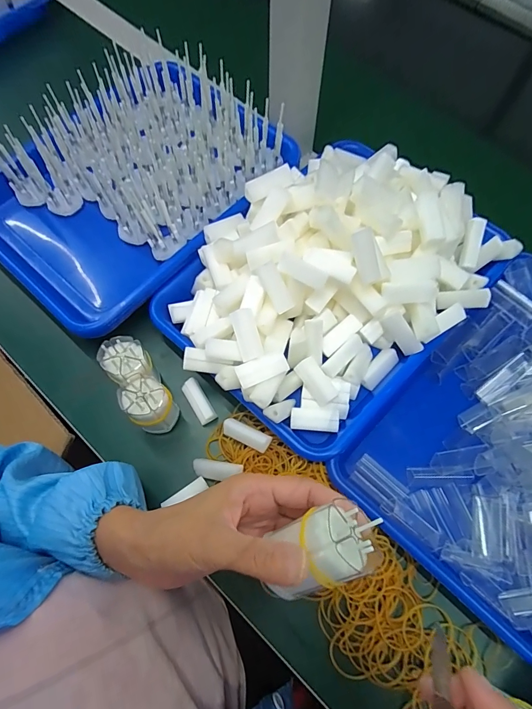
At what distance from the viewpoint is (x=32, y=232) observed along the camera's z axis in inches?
18.58

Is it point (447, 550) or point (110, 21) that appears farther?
point (110, 21)

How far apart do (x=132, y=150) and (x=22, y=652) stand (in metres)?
0.509

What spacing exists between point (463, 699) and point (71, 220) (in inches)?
21.55

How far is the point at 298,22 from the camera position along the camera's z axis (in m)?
0.423

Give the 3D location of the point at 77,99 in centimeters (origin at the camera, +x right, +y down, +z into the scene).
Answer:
(-20.4, -26.5, 45.8)

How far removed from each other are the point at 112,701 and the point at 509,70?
3.022 feet

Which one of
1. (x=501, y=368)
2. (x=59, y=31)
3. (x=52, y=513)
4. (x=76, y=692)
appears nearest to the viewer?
(x=76, y=692)

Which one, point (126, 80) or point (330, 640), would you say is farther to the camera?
point (126, 80)

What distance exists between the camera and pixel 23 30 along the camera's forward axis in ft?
2.136

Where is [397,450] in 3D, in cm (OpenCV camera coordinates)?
(12.6, 9.8, 35.0)

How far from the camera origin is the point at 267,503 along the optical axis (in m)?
0.222

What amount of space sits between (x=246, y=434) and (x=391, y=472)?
0.461 ft

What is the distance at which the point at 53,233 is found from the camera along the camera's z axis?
0.473 m

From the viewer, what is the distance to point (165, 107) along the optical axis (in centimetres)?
51.9

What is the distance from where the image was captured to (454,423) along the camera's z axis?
360 millimetres

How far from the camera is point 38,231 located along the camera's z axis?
473mm

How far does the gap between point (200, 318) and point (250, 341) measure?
57mm

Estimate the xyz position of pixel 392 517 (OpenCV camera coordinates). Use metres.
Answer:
(0.114, 0.149, 0.315)

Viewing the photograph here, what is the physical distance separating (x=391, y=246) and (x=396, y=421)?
0.166 meters

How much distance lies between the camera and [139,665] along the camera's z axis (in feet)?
0.728

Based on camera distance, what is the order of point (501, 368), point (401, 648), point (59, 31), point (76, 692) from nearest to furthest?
point (76, 692), point (401, 648), point (501, 368), point (59, 31)

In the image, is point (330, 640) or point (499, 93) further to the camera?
point (499, 93)
